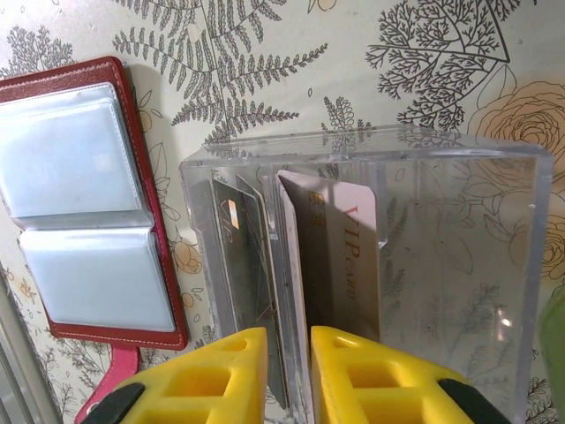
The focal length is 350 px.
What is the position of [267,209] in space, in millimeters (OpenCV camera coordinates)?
(-5, -1, 100)

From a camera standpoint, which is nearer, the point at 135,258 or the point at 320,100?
the point at 320,100

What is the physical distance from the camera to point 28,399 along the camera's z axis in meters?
0.28

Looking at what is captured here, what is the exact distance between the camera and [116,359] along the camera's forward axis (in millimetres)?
219

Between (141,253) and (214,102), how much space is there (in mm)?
87

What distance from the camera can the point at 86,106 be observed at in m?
0.16

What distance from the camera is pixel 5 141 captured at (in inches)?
7.34

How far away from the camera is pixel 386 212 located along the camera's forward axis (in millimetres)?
143

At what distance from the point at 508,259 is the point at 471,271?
0.57 inches

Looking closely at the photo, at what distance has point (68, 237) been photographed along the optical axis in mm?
194

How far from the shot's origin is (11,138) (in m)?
0.18

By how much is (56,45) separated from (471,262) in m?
0.22

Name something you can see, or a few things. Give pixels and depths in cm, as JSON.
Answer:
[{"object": "box", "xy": [459, 266], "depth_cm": 14.2}, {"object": "cards", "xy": [340, 256], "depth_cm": 9.8}]

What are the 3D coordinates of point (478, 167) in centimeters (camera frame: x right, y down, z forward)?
(7.3, -1.7, 12.9)

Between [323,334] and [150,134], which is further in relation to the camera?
[150,134]

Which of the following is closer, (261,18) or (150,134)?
(261,18)

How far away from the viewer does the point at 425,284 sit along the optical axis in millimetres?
149

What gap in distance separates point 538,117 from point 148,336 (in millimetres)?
216
